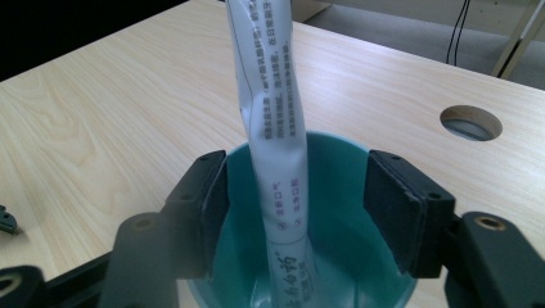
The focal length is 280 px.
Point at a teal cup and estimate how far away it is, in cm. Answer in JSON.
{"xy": [361, 279], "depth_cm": 15.6}
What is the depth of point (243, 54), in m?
0.090
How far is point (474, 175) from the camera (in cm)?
22.0
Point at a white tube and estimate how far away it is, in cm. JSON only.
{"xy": [260, 17], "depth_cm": 8.4}
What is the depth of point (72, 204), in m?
0.249
